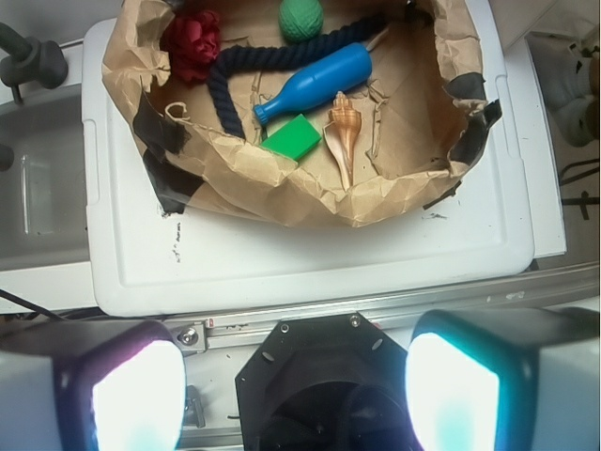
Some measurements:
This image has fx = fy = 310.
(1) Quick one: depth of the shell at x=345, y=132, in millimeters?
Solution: around 263 mm
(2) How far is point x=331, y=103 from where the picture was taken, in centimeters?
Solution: around 28.3 cm
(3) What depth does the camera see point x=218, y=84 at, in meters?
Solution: around 0.269 m
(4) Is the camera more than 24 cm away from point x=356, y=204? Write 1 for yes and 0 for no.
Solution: 0
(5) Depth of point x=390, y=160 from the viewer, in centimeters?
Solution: around 27.9 cm
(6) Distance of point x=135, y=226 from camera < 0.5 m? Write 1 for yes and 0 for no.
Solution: 1
